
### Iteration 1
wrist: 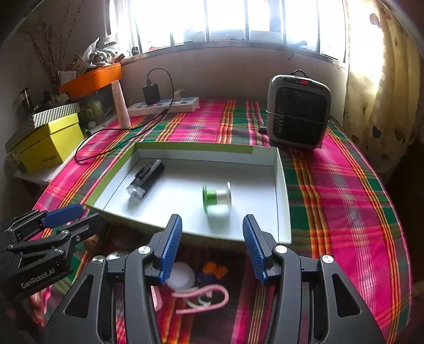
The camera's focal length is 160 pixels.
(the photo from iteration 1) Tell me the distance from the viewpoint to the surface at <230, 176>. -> 0.234 m.

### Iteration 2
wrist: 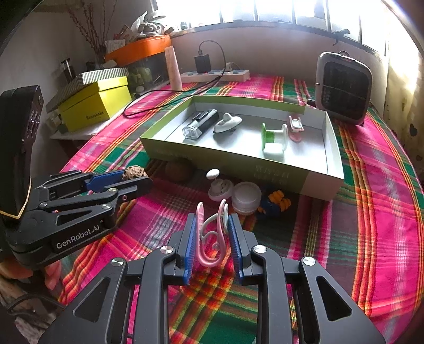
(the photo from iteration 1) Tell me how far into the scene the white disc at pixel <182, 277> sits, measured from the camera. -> 0.123 m.

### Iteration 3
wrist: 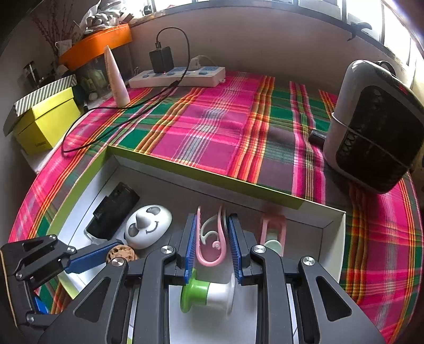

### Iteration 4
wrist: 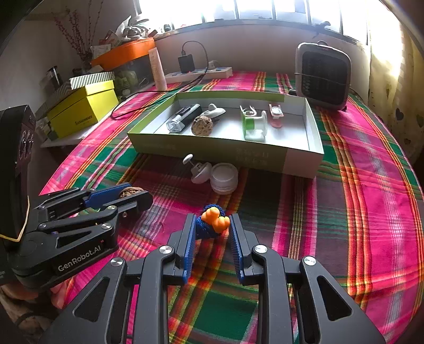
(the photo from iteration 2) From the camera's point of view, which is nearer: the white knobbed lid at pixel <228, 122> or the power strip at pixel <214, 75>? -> The white knobbed lid.
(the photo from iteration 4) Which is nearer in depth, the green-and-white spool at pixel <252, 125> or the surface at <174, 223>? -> The surface at <174, 223>.
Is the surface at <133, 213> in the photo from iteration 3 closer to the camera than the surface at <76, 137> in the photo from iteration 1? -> Yes.
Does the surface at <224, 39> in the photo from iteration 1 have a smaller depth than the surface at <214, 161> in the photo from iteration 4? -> No.
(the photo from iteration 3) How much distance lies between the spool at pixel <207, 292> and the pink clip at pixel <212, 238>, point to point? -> 0.042 m.
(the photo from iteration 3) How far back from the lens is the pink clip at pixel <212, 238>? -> 0.114 m.
